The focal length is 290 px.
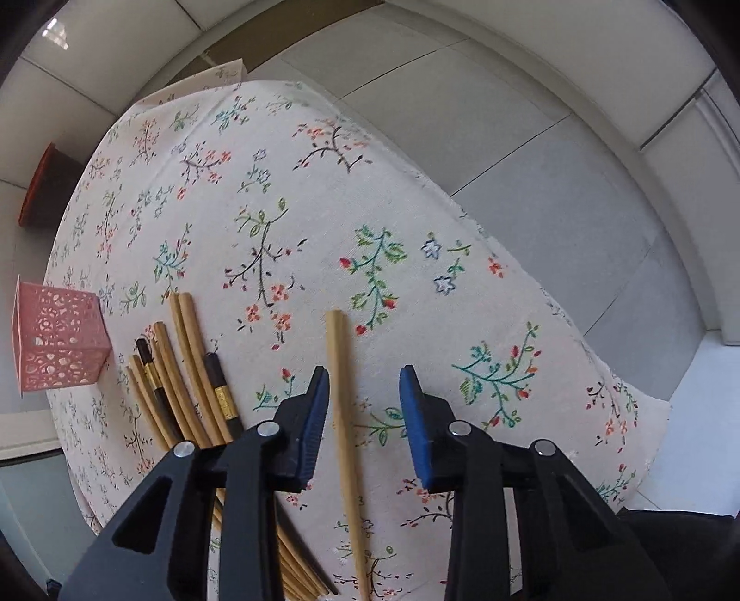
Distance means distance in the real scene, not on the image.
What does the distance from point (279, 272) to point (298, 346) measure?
41 millimetres

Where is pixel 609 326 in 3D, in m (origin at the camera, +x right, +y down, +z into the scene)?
(0.399, 0.033, 0.337)

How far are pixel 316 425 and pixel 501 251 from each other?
0.12 meters

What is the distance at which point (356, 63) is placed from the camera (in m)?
0.45

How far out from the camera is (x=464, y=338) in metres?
0.13

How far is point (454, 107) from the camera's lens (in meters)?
0.40

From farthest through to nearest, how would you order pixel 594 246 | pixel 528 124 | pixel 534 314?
pixel 528 124
pixel 594 246
pixel 534 314

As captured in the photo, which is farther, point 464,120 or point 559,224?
point 464,120

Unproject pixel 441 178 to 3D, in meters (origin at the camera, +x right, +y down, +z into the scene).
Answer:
(0.119, -0.199, 0.403)

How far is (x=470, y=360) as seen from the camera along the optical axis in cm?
12.9

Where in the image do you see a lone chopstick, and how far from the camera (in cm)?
(340, 379), 13.8 cm

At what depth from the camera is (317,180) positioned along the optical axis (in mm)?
150

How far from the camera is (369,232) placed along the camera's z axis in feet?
0.47

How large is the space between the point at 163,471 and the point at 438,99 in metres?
0.58

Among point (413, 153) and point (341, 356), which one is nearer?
point (341, 356)

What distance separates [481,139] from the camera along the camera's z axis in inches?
15.47

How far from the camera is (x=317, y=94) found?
0.20 metres

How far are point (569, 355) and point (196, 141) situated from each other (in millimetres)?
298
